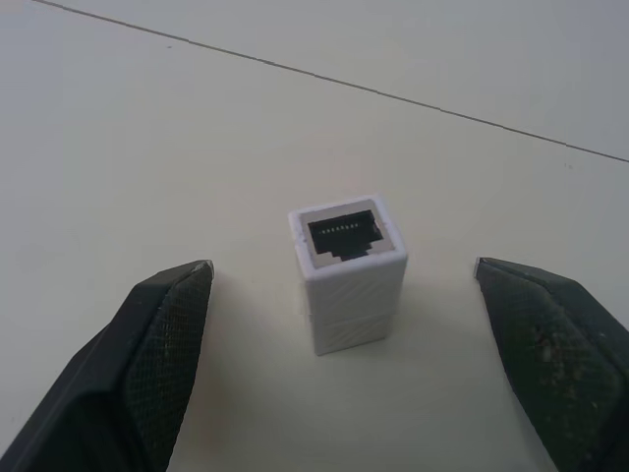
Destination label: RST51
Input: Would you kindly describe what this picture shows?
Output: A small white block-shaped network connector with an open port stands on a plain pale surface, with two dark gripper fingers on either side of it.
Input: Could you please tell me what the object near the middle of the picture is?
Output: It is a small white Ethernet coupler with its port facing up.
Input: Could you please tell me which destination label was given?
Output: The destination label given is RST51.
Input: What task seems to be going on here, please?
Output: The gripper seems to be getting ready to grasp the small white connector.
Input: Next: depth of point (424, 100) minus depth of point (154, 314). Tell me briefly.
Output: Close to 85 millimeters.
